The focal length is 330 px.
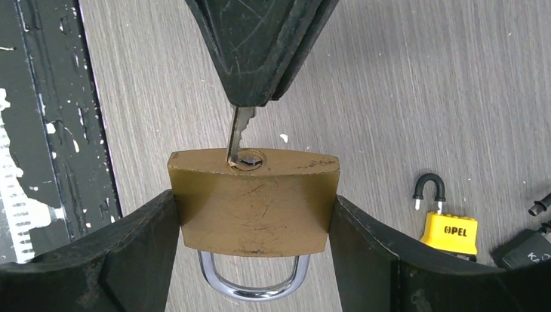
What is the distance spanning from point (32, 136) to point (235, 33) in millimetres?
361

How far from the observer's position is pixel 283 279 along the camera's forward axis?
361mm

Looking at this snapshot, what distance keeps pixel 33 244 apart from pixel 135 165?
5.87 inches

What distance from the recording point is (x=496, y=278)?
46 millimetres

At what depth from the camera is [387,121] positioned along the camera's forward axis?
351mm

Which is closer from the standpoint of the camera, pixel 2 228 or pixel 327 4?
pixel 327 4

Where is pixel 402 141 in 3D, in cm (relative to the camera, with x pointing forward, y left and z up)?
(35.3, -13.5, 1.5)

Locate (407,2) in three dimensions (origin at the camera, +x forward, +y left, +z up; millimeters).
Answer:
(344, -135, 158)

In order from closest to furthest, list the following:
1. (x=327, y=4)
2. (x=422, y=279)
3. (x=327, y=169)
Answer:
(x=422, y=279) < (x=327, y=4) < (x=327, y=169)

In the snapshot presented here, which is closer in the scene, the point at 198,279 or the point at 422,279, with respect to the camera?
the point at 422,279

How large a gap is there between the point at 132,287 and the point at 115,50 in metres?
0.32

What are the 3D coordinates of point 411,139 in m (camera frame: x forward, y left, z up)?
(0.353, -0.144, 0.018)

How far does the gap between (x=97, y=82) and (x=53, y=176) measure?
11.5 cm

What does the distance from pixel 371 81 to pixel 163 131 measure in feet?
0.75

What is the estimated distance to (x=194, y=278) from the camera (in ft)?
1.18

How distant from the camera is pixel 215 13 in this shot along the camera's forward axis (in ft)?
0.30

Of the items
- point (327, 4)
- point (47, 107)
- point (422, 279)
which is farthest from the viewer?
point (47, 107)

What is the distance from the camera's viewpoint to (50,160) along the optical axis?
347 mm

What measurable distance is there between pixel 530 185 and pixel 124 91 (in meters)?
0.45

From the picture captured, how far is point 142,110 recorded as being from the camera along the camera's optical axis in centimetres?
34.8

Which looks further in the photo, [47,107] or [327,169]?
[47,107]

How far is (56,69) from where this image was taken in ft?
1.12

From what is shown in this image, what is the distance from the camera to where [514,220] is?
0.36 m
